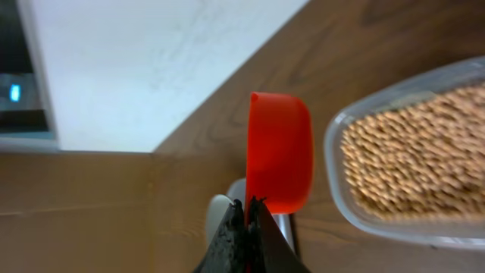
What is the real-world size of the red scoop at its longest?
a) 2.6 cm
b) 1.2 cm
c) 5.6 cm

c)

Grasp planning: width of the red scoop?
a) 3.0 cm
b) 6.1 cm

a)

